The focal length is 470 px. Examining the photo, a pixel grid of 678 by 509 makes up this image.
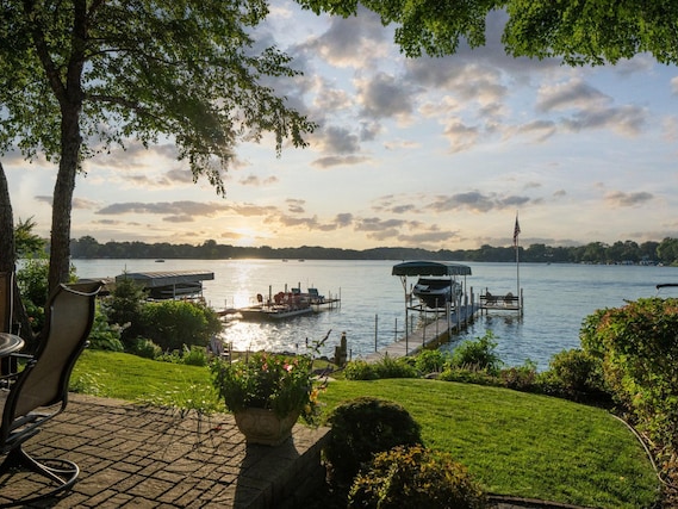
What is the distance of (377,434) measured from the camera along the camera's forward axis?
4417 millimetres

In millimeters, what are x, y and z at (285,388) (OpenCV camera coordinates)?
(-450, 1123, 3993)

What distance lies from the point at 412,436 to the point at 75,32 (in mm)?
9546

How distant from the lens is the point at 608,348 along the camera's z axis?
5960mm

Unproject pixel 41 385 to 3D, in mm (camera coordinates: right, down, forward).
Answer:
(-1835, 808, 2946)

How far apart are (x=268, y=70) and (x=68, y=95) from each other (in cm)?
413

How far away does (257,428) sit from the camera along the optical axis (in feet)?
13.1

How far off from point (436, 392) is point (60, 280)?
755 centimetres

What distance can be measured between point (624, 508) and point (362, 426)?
8.19 feet

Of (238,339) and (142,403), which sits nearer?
(142,403)

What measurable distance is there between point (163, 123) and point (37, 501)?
365 inches

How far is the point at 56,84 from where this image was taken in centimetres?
919

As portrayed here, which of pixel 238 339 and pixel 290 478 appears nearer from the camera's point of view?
pixel 290 478

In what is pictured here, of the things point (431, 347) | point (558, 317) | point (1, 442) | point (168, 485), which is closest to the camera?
point (1, 442)

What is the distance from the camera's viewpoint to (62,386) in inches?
126

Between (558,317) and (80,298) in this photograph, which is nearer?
(80,298)

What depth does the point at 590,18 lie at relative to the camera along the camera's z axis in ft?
20.3

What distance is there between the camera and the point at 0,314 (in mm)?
4846

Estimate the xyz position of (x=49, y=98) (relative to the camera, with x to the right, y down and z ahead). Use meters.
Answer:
(-6.88, -3.71, 11.36)

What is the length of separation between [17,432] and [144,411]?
2.06m

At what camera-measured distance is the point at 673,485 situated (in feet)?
15.6

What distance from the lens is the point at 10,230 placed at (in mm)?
10131

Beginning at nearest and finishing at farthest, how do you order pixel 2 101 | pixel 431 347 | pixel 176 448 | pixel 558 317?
pixel 176 448 < pixel 2 101 < pixel 431 347 < pixel 558 317
